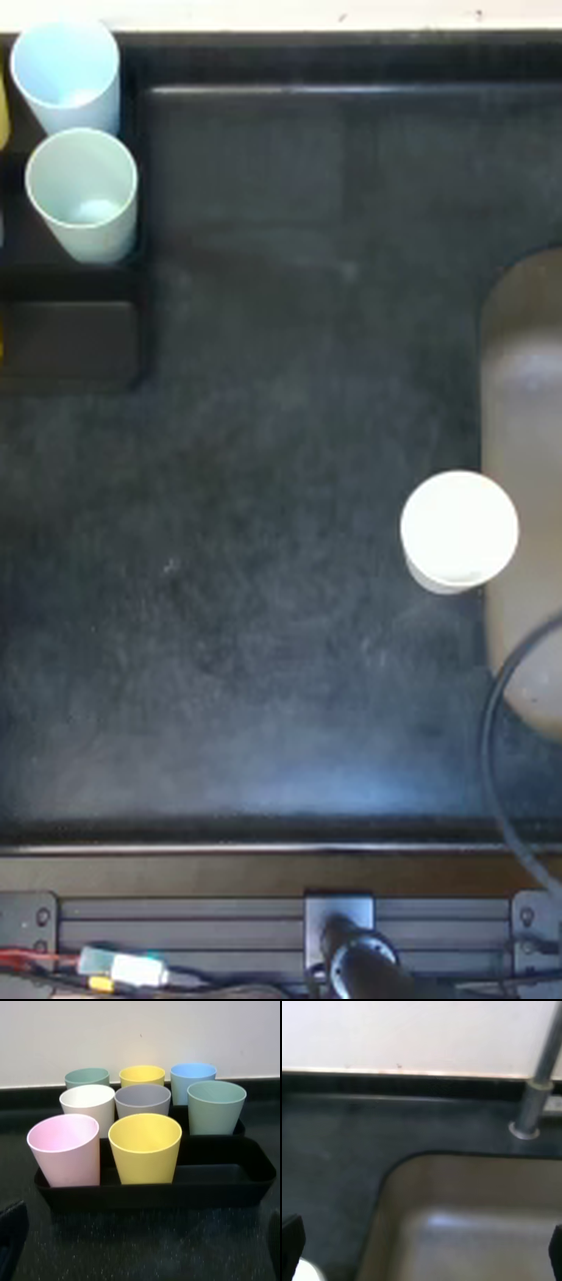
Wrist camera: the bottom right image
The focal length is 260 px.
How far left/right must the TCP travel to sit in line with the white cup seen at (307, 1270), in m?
0.134 m to the left.
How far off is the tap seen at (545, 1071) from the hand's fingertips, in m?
0.329 m.
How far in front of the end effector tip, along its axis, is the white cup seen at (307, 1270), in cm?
10.6 cm.
